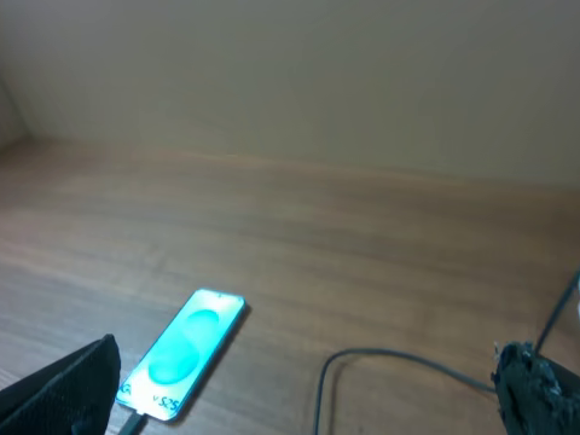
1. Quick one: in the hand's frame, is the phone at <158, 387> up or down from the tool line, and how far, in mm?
Move 222 mm down.
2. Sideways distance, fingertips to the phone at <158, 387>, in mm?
Close to 140 mm left.
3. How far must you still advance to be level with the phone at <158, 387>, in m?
The phone at <158, 387>: 0.19 m.
